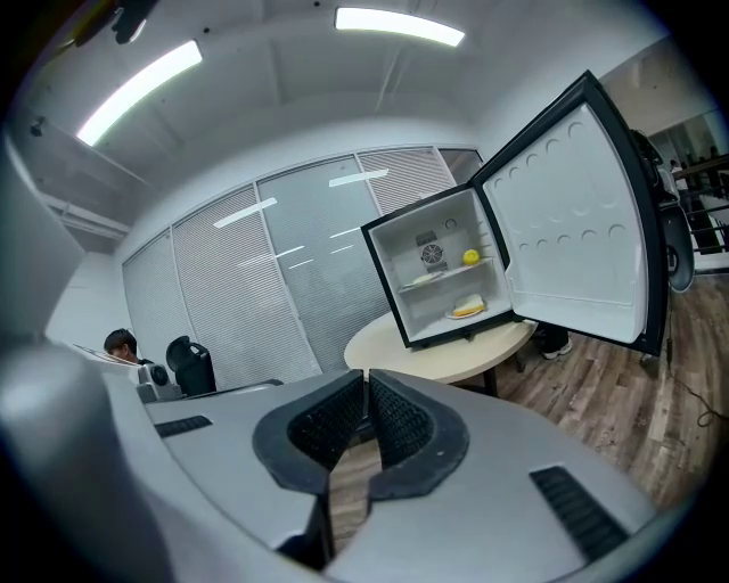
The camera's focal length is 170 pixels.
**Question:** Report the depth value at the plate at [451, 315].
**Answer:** Approx. 58.6 centimetres.

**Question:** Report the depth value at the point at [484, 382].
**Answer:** Approx. 87.3 centimetres.

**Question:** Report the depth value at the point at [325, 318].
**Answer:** Approx. 152.1 centimetres.

